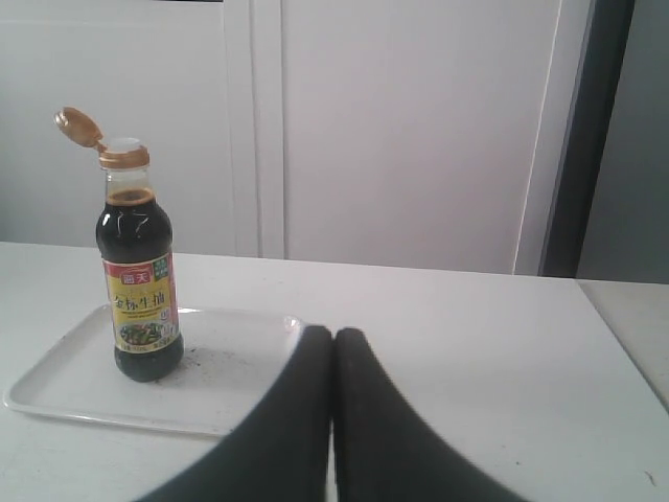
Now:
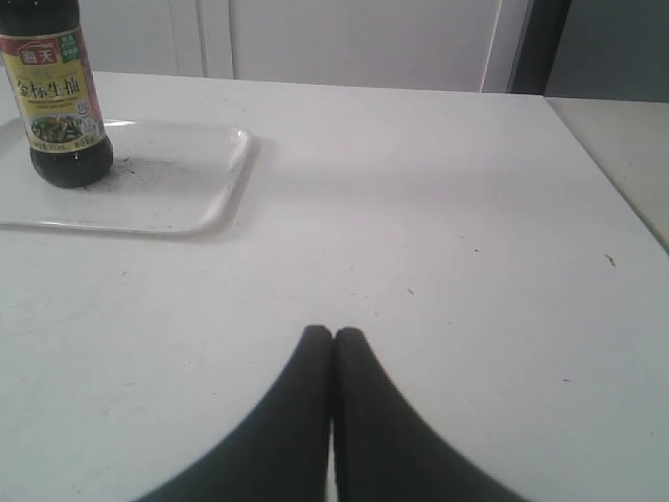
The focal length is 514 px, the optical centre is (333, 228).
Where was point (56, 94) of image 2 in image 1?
[145, 306]
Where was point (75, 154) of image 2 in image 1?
[153, 353]
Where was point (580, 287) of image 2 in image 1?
out of view
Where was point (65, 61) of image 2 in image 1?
[156, 279]
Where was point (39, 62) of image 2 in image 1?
[135, 282]
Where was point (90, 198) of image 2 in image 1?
[161, 393]
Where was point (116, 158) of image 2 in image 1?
[185, 350]
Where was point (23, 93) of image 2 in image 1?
[118, 306]
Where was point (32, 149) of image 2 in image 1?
[117, 348]
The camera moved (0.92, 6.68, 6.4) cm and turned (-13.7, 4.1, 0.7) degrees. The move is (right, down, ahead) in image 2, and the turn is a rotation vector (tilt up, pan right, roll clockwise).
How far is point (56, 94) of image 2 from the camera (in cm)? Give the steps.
Same point in image 1: (145, 306)
Lens distortion: small
Without the rotation = (145, 306) rotated by (13.7, -4.1, -0.7) degrees = (104, 185)
Disparity in y = 185 - 94 = 91 px
Pixels from centre = 185 - 228 = -43 px
Depth = (focal length × move down - pixels from centre × move ahead) / disparity = (514 × 6.68 - (-43) × 6.4) / 91 = (3433.52 - (-275.2)) / 91 = 3708.72 / 91 = 40.8 cm
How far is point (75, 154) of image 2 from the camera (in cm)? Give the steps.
Same point in image 1: (153, 353)
Lens distortion: small
Without the rotation = (153, 353) rotated by (13.7, -4.1, -0.7) degrees = (117, 232)
Disparity in y = 232 - 154 = 78 px
Pixels from centre = 232 - 228 = 4 px
Depth = (focal length × move down - pixels from centre × move ahead) / disparity = (514 × 6.68 - 4 × 6.4) / 78 = (3433.52 - 25.6) / 78 = 3407.92 / 78 = 43.7 cm
